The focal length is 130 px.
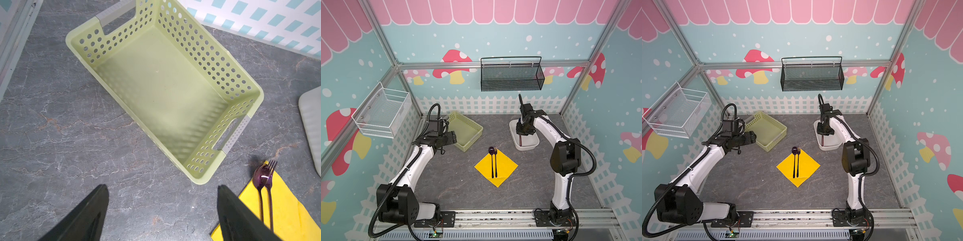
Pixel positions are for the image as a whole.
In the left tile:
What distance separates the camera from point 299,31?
0.397 metres

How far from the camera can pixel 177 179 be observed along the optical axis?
0.892 feet

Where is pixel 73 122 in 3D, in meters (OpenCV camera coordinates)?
(-0.165, 0.004, 0.257)

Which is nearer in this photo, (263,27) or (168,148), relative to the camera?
(168,148)

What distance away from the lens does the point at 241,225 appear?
0.068 meters

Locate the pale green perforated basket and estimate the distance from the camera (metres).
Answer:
(206, 62), 0.294 metres

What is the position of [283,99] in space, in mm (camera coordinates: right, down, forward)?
(339, -55, 366)

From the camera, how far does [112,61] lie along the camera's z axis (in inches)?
11.49

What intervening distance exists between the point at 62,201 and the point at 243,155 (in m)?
0.367

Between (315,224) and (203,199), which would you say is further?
(315,224)

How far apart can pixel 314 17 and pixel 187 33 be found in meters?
0.383

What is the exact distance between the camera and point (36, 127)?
0.804ft

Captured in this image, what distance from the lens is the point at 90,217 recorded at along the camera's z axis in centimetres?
7.6

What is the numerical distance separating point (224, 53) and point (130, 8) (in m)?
0.194

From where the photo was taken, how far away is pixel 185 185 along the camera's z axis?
27.2 cm

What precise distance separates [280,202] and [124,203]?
340 millimetres

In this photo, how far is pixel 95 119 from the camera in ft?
0.872

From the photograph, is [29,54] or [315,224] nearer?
[29,54]
